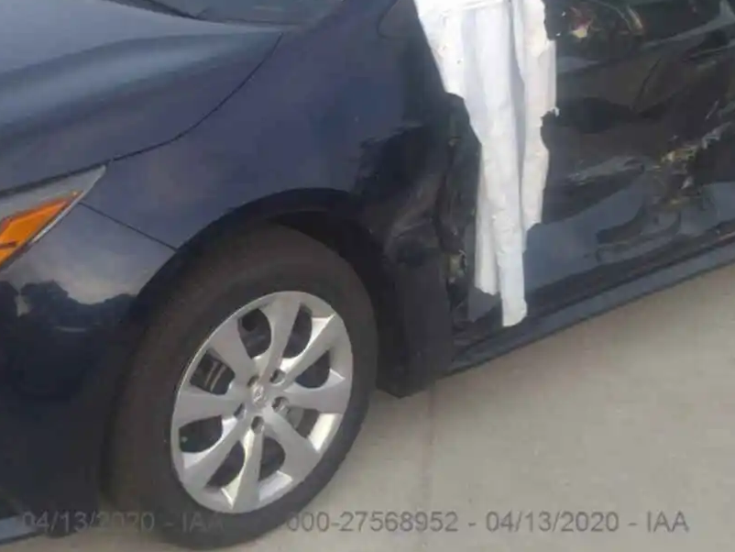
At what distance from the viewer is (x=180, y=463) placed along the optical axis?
10.7 feet

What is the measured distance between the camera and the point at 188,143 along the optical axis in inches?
122

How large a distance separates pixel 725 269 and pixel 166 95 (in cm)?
259

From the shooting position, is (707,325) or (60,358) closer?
(60,358)

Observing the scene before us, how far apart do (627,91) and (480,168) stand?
62 centimetres

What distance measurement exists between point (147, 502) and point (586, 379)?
1.69 metres

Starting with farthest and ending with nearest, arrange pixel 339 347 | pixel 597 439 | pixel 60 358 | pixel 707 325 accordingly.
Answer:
pixel 707 325, pixel 597 439, pixel 339 347, pixel 60 358

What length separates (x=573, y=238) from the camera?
4.03m

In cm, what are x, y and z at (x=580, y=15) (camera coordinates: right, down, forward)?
(55, -67, 391)

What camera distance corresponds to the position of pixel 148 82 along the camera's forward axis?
315cm

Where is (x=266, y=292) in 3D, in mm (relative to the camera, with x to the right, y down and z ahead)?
(-218, 36, 3252)

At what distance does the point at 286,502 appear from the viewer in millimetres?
3544

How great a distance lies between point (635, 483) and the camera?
3944 mm

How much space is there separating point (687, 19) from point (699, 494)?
4.22 feet

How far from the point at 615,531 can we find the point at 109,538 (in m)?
1.21

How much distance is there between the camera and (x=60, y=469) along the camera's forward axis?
306cm

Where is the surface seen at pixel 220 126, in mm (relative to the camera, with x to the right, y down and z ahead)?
(-308, -312, 3146)

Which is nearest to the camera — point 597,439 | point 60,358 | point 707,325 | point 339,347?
point 60,358

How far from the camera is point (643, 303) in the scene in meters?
5.03

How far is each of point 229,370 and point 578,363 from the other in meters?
1.59

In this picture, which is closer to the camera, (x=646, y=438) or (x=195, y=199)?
(x=195, y=199)

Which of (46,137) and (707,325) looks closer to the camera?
(46,137)

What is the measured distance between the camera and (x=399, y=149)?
3.48 meters
